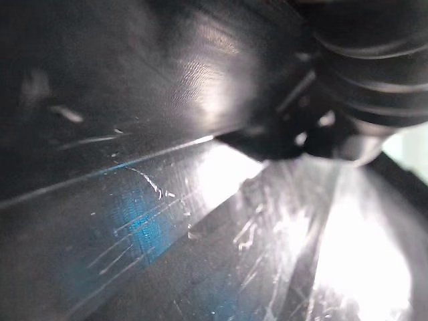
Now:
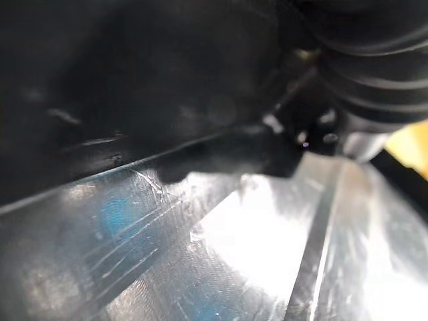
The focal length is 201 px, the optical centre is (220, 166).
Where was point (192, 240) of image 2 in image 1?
moved
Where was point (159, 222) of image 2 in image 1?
moved
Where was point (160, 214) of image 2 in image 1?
moved
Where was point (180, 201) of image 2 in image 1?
moved
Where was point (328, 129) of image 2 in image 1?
on the gripper
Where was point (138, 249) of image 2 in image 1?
moved
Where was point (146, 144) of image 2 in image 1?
moved
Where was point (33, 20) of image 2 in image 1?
on the gripper
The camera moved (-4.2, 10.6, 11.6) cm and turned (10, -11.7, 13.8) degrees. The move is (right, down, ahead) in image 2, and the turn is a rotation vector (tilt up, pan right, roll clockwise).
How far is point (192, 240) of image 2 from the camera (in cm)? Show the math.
Match in image 1: it moved, so can't triangulate
Depth by eye ≈ 7.8 cm
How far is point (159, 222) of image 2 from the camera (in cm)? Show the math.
Match in image 1: it moved, so can't triangulate
Depth by eye ≈ 7.8 cm
